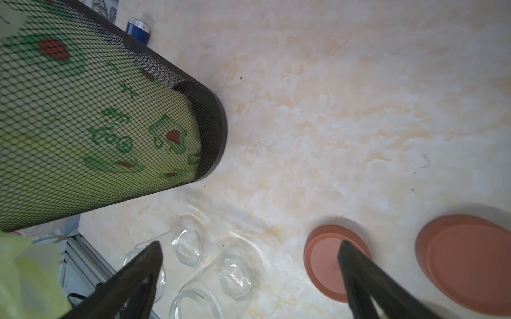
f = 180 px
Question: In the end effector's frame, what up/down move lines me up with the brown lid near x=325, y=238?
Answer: For the arm to point straight at the brown lid near x=325, y=238, its up/down shift in the tool frame is 10.8 cm down.

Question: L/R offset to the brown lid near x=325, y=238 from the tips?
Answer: The lateral shift required before the jaws line up with the brown lid near x=325, y=238 is 9.7 cm right.

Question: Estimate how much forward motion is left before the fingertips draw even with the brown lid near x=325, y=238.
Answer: Projected onto the approach axis, the distance from the fingertips to the brown lid near x=325, y=238 comes to 9.9 cm.

